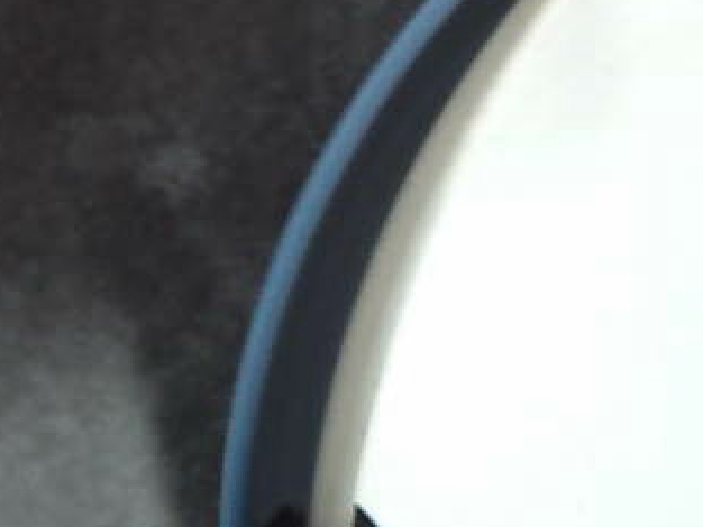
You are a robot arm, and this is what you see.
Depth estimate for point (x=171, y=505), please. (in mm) The camera is 156 mm from point (x=171, y=505).
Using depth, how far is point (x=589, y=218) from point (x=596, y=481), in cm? I'd say 4.5 cm.
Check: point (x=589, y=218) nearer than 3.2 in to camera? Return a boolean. false
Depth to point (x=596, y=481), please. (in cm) Approximately 16.7 cm.
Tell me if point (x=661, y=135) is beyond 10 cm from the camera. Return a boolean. true
